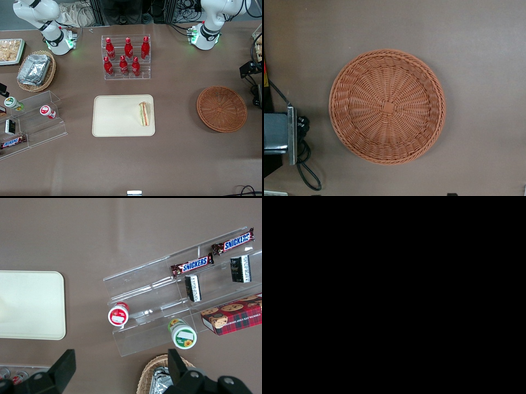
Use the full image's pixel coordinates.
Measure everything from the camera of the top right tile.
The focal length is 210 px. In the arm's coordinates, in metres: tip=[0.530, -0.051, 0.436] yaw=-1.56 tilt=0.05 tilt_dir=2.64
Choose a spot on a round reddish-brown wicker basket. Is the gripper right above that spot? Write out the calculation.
Round reddish-brown wicker basket: pixel (386, 106)
Going straight down, the gripper lands at: (412, 112)
Gap right in the image: about -0.067 m
Gap up in the image: about 0.017 m
Image right, in the arm's axes = (cos(yaw), sin(yaw)) = (cos(-1.56), sin(-1.56)) = (0.011, -1.000)
Image up, in the arm's axes = (-sin(yaw), cos(yaw)) = (1.000, 0.011)
Move = gap right * image right + gap up * image up = -0.067 * (0.011, -1.000) + 0.017 * (1.000, 0.011) = (0.016, 0.067) m
Goal = tip + move = (0.530, -0.051) + (0.016, 0.067) = (0.546, 0.016) m
Length of the move = sqrt(0.016^2 + 0.067^2) = 0.069 m
Lined up (within 0.02 m)? 0.069 >= 0.02, so no
